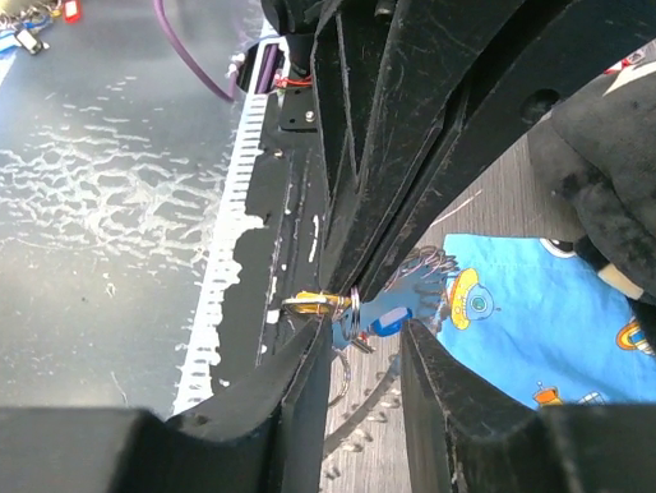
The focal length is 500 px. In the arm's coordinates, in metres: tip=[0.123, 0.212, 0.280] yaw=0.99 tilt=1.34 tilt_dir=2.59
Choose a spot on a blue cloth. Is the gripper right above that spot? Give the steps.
Blue cloth: pixel (534, 323)
Spot straight below the gripper: (400, 445)
Error right in the image ≈ 0.113 m
Error up in the image ≈ 0.093 m
Image right, in the arm's axes = (cos(yaw), sin(yaw)) = (cos(0.99), sin(0.99)) = (0.549, 0.836)
Image up, in the arm's axes = (-sin(yaw), cos(yaw)) = (-0.836, 0.549)
Move = error right × image right + error up × image up = 0.113 × (0.549, 0.836) + 0.093 × (-0.836, 0.549) = (-0.016, 0.146) m
Goal = tip + move = (0.123, 0.212) + (-0.016, 0.146) = (0.107, 0.358) m
Length of the move = √((-0.016)² + 0.146²) = 0.147 m
Lined up (within 0.02 m)? 0.147 ≥ 0.02, so no
